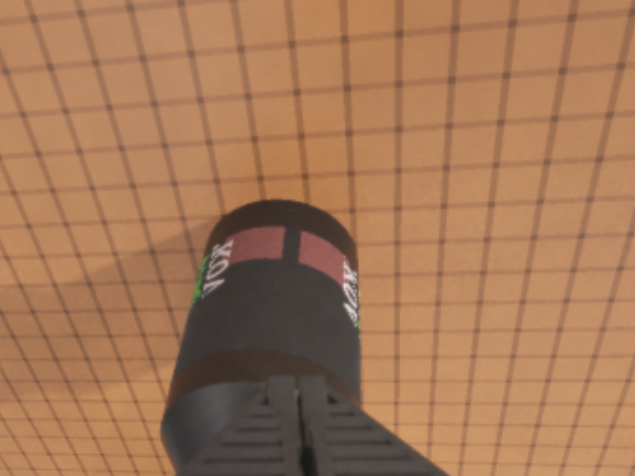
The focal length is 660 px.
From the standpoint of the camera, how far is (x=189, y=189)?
0.709 feet

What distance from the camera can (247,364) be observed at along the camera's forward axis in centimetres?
16.2

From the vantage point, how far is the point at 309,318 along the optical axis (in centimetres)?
17.9

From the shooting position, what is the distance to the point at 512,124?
0.655 feet

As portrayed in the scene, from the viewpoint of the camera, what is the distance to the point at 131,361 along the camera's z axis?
0.271 m

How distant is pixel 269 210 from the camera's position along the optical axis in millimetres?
213

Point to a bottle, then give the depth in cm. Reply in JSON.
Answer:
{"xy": [264, 320], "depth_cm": 17.4}

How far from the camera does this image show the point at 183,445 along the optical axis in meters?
0.160
